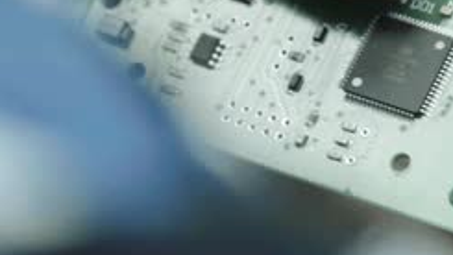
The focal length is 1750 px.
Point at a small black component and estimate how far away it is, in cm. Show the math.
Pixel: (400, 67)
Edges: (350, 95), (452, 37)
Span in the image = √((452 - 350)² + (95 - 37)²) = 117 px
Real span ≈ 1.5 cm
Distance from the camera = focal length × real span / span in the image = 1750 × 1.5 / 117 = 22.4 cm
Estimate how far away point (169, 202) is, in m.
0.19
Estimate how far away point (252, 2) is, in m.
0.24
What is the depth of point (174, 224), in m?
0.19
